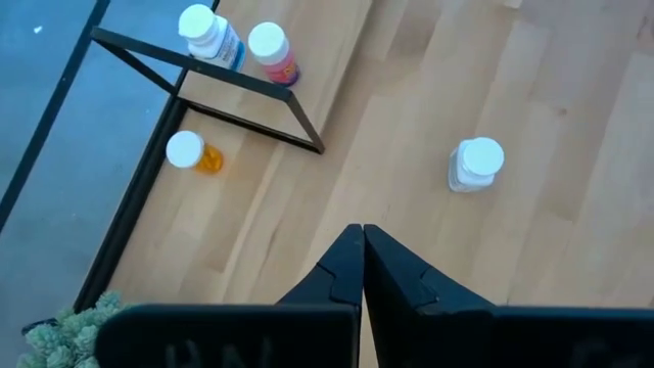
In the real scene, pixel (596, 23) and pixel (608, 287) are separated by 328mm, point to point.
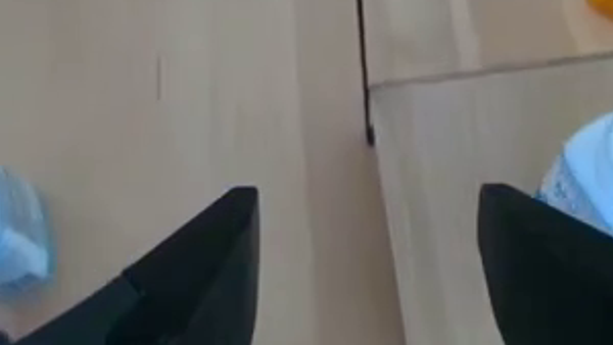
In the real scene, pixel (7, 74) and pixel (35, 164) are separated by 62mm, point to point.
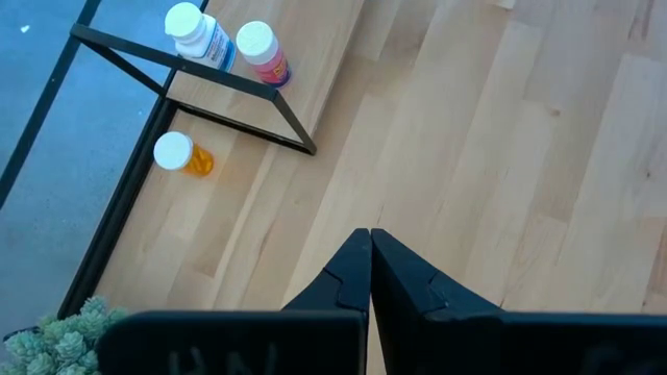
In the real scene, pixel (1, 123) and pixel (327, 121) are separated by 1749mm, point to point.
